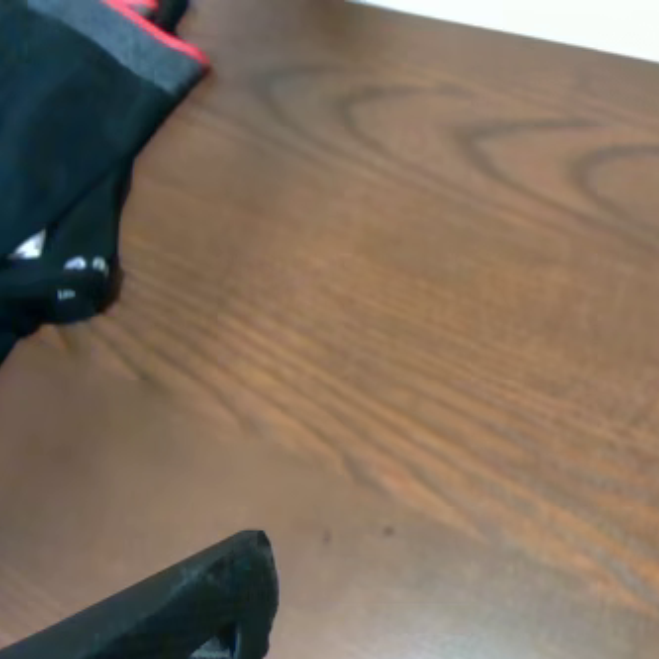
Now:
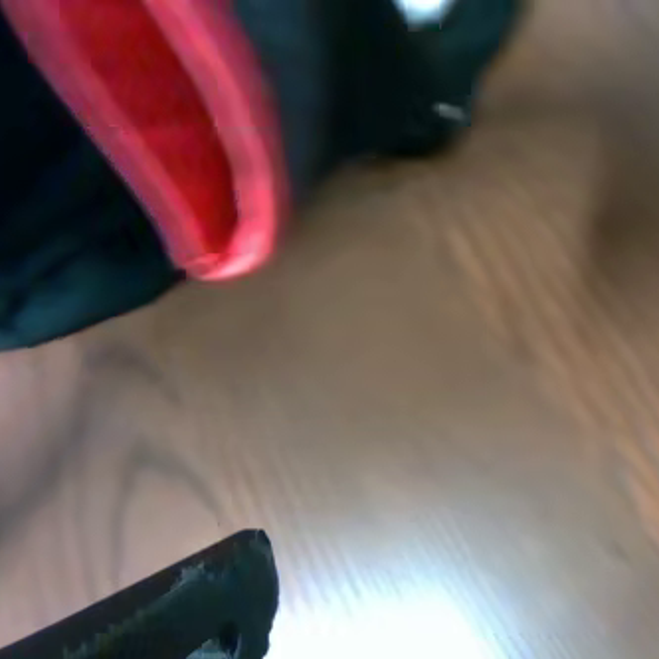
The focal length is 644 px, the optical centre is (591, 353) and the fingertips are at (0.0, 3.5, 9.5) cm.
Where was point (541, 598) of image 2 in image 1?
[348, 601]
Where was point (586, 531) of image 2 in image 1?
[358, 531]
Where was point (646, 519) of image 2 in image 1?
[398, 495]
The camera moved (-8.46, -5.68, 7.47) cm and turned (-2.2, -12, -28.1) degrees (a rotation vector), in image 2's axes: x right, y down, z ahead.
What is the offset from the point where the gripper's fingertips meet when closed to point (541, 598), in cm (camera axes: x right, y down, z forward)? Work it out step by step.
Same point in image 1: (348, 601)
Lens distortion: small
With the camera's turn undone = (348, 601) rotated by (2.2, 12, 28.1) degrees = (416, 457)
Disparity in y = 457 - 598 = -141 px
Pixels from centre = 457 - 353 = 104 px
Depth = (focal length * move down - pixels from centre * move ahead) / disparity = (644 * (-5.68) - 104 * 7.47) / (-141) = (-3657.92 - 776.88) / (-141) = -4434.8 / (-141) = 31.5 cm
Right of the camera = (x - centre x) * depth / focal length = (541 - 591) * 31.5 / 644 = -2.4 cm
Down from the camera = (y - centre y) * depth / focal length = (598 - 353) * 31.5 / 644 = 12.0 cm
Offset = (right, down, depth) - fingertips = (-2.4, 12.0, 31.5) - (0.0, 3.5, 9.5) = (-2.4, 8.5, 22.0) cm
Between the fingers? no
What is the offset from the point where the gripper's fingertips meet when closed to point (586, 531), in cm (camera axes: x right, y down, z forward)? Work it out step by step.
Same point in image 1: (358, 531)
Lens distortion: small
With the camera's turn undone = (358, 531) rotated by (2.2, 12, 28.1) degrees = (452, 405)
Disparity in x = 452 - 586 = -134 px
Pixels from centre = 452 - 591 = -139 px
Depth = (focal length * move right - pixels from centre * move ahead) / disparity = (644 * (-8.46) - (-139) * 7.47) / (-134) = (-5448.24 - (-1038.33)) / (-134) = -4409.91 / (-134) = 32.9 cm
Right of the camera = (x - centre x) * depth / focal length = (586 - 591) * 32.9 / 644 = -0.3 cm
Down from the camera = (y - centre y) * depth / focal length = (531 - 353) * 32.9 / 644 = 9.1 cm
Offset = (right, down, depth) - fingertips = (-0.3, 9.1, 32.9) - (0.0, 3.5, 9.5) = (-0.3, 5.6, 23.4) cm
Between the fingers? no
